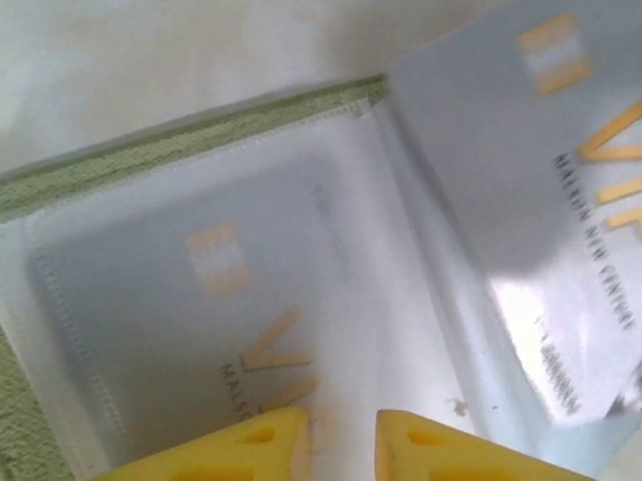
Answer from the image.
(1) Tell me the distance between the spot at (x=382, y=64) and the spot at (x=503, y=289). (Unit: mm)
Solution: It comes to 53 millimetres.
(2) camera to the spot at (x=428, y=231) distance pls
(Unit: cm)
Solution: Roughly 10.6 centimetres from the viewpoint.
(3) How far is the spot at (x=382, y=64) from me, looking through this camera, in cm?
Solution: It's roughly 11.4 centimetres from the lens.
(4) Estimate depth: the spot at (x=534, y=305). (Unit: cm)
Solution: The camera is 10.6 centimetres from the spot at (x=534, y=305).
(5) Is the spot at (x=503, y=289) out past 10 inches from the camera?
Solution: no
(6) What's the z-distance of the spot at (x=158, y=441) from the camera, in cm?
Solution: I'd say 8.9 centimetres.
